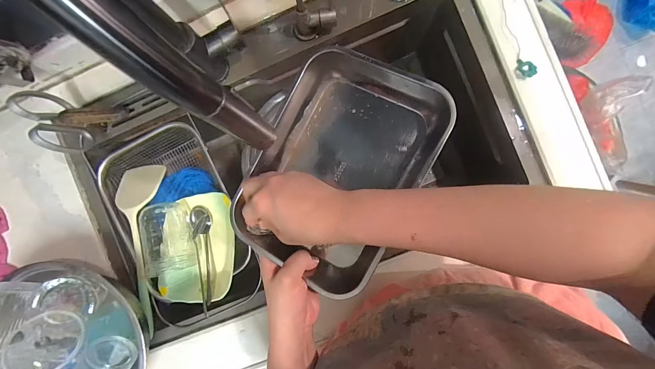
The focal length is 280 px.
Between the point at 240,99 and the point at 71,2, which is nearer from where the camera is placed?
the point at 71,2

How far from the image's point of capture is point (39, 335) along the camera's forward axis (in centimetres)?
36.9

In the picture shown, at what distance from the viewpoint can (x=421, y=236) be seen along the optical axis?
232 millimetres

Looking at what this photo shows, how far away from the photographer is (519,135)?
0.46 meters

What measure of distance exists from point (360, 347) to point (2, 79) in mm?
631

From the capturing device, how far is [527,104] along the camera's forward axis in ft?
1.47

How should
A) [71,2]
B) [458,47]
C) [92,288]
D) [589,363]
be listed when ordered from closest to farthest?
[71,2], [589,363], [92,288], [458,47]

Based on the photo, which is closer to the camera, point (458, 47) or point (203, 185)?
point (458, 47)

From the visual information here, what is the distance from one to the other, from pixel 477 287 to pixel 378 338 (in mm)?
120

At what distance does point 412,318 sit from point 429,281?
8.0 cm

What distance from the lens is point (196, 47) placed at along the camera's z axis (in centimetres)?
41.0

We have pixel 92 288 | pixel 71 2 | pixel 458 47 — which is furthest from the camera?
pixel 458 47

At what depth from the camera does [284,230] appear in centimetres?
28.6

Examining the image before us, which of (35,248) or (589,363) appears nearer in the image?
(589,363)

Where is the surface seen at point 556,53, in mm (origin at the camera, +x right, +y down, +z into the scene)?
(351, -200, 436)

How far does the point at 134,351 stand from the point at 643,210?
592 millimetres

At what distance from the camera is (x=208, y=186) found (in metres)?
0.56

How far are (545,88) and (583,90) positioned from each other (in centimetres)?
56.2

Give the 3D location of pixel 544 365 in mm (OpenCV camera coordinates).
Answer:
(132, 110, 173)

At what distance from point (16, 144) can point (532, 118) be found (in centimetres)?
91.3

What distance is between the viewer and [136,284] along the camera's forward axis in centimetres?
51.2

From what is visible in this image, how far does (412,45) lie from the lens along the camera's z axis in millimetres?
662

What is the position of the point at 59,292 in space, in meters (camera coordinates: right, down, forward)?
(-0.408, 0.164, 0.431)
